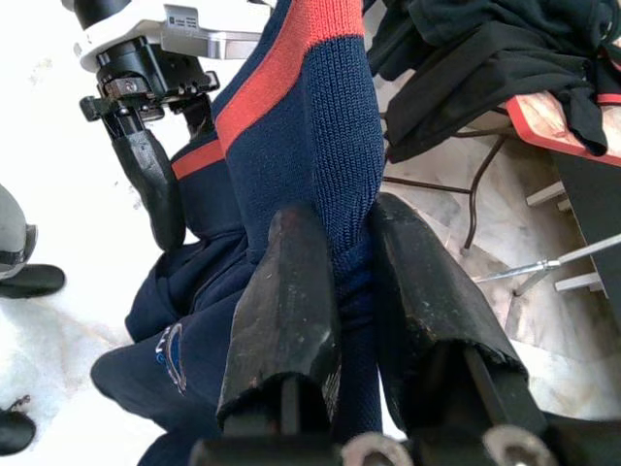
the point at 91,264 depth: 0.844 metres
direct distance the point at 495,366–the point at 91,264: 0.936 metres
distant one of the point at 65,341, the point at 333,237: The point at 65,341
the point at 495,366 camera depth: 0.061 metres
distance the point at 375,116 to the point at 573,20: 0.804 metres
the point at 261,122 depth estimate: 0.123 metres
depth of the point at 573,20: 0.672 metres
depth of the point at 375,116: 0.083 metres
